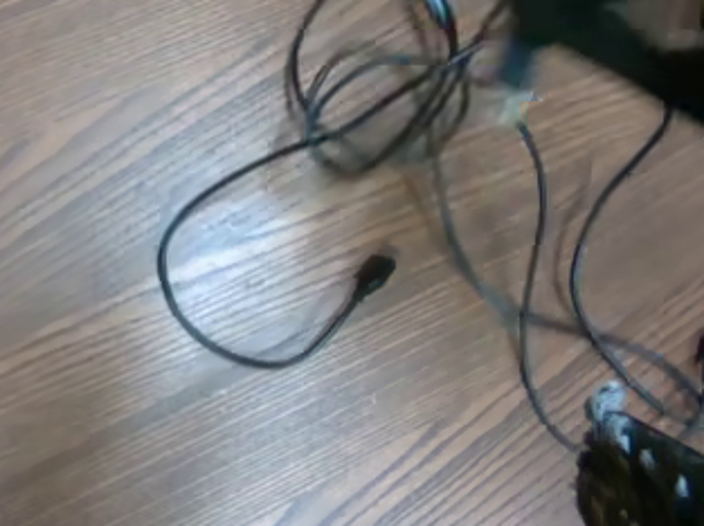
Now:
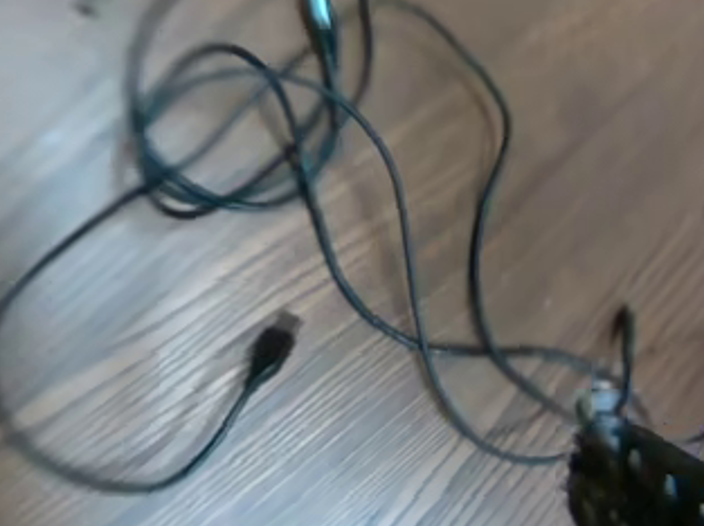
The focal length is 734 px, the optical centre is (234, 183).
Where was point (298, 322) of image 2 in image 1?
[397, 251]
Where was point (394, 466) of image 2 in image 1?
[463, 386]
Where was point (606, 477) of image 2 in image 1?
on the gripper
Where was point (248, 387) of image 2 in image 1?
[355, 298]
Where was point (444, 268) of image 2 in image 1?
[524, 235]
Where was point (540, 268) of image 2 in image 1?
[616, 251]
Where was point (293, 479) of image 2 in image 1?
[375, 374]
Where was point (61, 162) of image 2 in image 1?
[233, 97]
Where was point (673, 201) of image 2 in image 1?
out of view
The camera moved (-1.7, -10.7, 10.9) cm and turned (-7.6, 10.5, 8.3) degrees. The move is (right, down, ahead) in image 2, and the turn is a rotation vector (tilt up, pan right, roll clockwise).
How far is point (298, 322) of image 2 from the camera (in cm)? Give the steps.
Match in image 1: (397, 251)
Lens distortion: small
With the camera's turn undone = (397, 251) rotated by (7.6, -10.5, -8.3) degrees = (261, 139)
Parallax in y = 139 - 322 = -183 px
Pixels from centre = 139 - 183 = -44 px
Depth = (focal length * move down - pixels from centre * move ahead) / parallax = (734 * (-10.7) - (-44) * 10.9) / (-183) = (-7853.8 - (-479.6)) / (-183) = -7374.2 / (-183) = 40.3 cm
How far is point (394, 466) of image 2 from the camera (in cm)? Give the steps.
Match in image 1: (463, 386)
Lens distortion: small
With the camera's turn undone = (463, 386) rotated by (7.6, -10.5, -8.3) degrees = (337, 255)
Parallax in y = 255 - 466 = -211 px
Pixels from centre = 255 - 183 = 72 px
Depth = (focal length * move down - pixels from centre * move ahead) / parallax = (734 * (-10.7) - 72 * 10.9) / (-211) = (-7853.8 - 784.8) / (-211) = -8638.6 / (-211) = 40.9 cm
